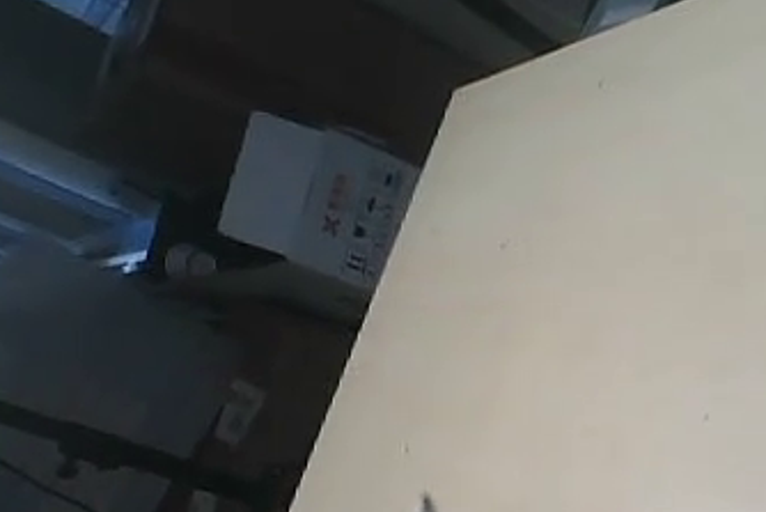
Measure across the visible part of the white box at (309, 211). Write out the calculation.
Physical size ≈ 20.5 cm
Edges: (289, 258), (343, 134)
Size in pixels = sqrt((343 - 289)^2 + (258 - 134)^2) = 135 px
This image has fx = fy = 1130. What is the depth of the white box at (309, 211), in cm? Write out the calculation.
Depth = focal length * physical size / size in pixels = 1130 * 20.5 / 135 = 171.6 cm
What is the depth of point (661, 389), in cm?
56.6
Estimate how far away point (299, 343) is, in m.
1.99
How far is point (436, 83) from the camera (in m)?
1.84
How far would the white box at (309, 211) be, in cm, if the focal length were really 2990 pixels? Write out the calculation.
Depth = focal length * physical size / size in pixels = 2990 * 20.5 / 135 = 454.0 cm
